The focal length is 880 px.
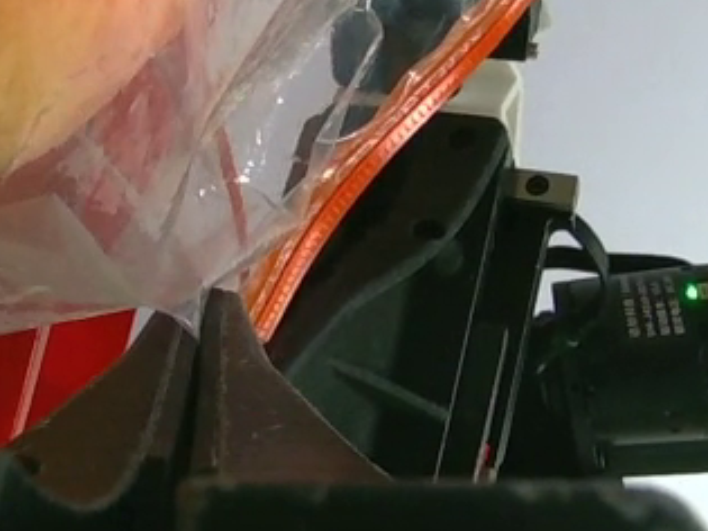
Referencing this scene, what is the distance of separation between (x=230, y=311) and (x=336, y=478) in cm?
5.4

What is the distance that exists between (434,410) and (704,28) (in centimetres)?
72.6

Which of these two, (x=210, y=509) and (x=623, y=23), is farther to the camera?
(x=623, y=23)

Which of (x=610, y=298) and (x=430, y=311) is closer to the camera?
(x=430, y=311)

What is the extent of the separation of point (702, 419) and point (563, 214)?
0.294 feet

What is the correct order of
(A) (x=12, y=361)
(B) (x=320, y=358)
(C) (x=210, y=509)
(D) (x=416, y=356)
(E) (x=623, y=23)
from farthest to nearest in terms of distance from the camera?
(E) (x=623, y=23) > (A) (x=12, y=361) > (D) (x=416, y=356) > (B) (x=320, y=358) > (C) (x=210, y=509)

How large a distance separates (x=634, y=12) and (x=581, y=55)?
0.062 m

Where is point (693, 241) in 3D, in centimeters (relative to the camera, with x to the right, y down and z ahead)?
(30.0, -2.3, 82.5)

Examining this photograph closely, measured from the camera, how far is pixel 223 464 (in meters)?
0.078

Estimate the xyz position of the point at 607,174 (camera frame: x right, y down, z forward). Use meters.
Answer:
(0.228, -0.084, 0.827)

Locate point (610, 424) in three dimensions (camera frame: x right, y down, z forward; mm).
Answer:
(80, 49, 293)

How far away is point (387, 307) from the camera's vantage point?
0.693 feet

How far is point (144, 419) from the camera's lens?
0.088m

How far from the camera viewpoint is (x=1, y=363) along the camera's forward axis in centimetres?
28.0

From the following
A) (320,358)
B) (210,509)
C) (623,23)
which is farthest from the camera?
(623,23)

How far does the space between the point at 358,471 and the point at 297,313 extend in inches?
3.98

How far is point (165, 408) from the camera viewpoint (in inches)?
3.59

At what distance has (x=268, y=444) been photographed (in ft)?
0.272

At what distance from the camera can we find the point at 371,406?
0.678ft

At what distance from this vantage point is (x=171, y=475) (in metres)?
0.076

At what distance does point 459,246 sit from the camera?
226 millimetres

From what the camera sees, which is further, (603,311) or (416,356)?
(603,311)

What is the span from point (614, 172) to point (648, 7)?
0.154m
